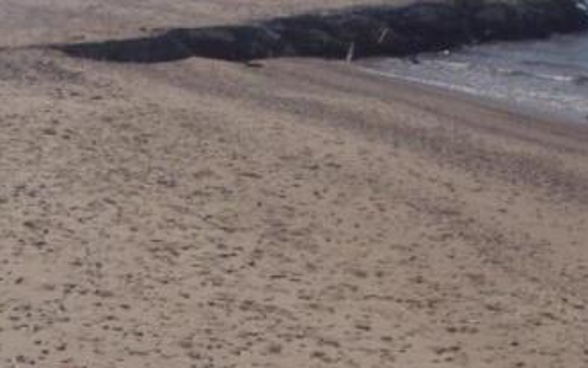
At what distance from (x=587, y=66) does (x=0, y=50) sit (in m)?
17.0

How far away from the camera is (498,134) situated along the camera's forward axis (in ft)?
56.9

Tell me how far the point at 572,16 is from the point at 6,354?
34054 mm

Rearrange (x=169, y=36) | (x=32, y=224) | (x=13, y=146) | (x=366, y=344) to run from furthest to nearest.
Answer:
(x=169, y=36)
(x=13, y=146)
(x=32, y=224)
(x=366, y=344)

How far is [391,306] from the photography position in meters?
8.33

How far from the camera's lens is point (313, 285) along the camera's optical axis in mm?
8560

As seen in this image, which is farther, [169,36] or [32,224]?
[169,36]

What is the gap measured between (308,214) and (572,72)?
63.0ft

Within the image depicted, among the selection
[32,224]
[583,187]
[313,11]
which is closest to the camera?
[32,224]

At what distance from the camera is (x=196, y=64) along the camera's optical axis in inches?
798

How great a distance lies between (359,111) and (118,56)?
5107 mm

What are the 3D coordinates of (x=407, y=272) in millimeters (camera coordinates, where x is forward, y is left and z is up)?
(9217, -952, -743)

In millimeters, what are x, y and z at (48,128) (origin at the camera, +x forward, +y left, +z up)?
(12445, 2788, 626)

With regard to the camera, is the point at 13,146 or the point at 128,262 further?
the point at 13,146

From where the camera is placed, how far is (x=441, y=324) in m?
8.10

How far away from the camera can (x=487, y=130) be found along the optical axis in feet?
57.5

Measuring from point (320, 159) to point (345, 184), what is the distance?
1131 mm

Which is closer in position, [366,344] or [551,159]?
[366,344]

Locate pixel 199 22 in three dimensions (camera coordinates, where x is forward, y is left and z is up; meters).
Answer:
(24.40, 2.10, 3.60)

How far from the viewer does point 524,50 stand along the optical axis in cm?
3210

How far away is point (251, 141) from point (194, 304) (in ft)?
19.3

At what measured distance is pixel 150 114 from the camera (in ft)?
46.5

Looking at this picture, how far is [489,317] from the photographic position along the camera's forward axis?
8.41 meters
